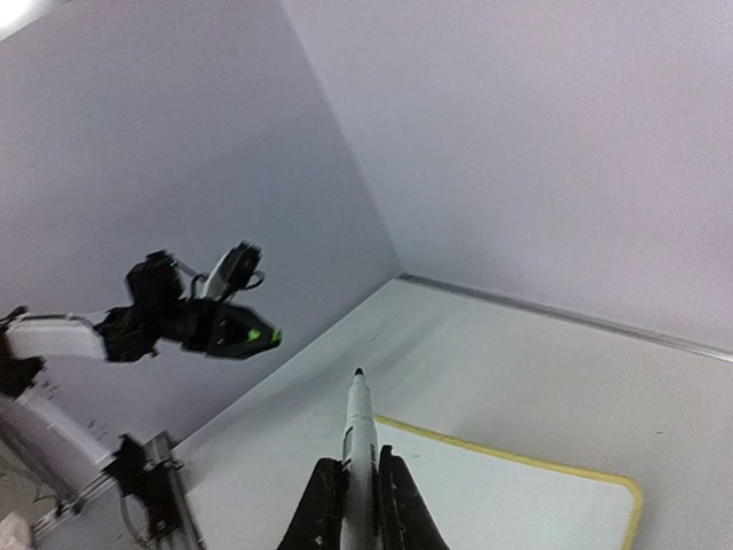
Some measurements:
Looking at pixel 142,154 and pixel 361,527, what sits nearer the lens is pixel 361,527.
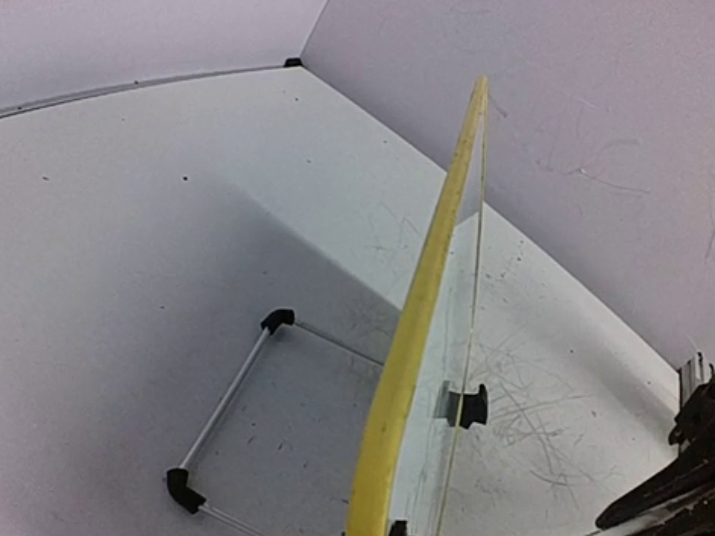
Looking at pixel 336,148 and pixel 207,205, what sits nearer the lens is pixel 207,205.
